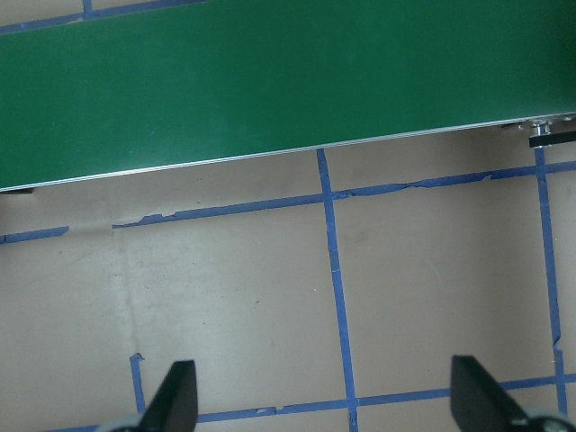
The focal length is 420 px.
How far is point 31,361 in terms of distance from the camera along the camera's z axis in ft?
1.647

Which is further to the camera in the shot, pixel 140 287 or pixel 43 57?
pixel 140 287

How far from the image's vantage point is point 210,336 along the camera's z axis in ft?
1.616

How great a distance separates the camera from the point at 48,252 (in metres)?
0.494

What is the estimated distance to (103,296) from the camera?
1.623ft

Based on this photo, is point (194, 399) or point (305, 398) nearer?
point (194, 399)

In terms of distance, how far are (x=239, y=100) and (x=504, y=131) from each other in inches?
11.71

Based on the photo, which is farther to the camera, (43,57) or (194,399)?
(43,57)

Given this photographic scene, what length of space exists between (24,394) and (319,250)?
1.312ft

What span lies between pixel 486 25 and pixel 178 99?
0.997 feet

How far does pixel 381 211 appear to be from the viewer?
478 mm

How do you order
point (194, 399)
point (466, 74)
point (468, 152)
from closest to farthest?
point (194, 399) → point (466, 74) → point (468, 152)

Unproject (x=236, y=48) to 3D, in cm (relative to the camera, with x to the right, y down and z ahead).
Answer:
(-5.4, -16.3, 40.5)

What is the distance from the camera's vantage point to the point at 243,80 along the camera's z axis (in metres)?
0.405

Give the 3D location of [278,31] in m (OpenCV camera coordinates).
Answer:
(-0.013, -0.178, 0.402)

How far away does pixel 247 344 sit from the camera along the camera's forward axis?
1.612 ft

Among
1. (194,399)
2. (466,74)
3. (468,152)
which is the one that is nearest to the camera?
(194,399)

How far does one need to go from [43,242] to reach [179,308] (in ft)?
0.590

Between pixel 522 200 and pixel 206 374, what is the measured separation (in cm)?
41.9

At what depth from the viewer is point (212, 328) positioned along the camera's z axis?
0.492 metres

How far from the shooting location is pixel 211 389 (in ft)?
1.626

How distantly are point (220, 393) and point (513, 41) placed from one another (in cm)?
49.0

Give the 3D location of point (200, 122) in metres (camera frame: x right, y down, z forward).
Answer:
(-0.090, -0.091, 0.407)
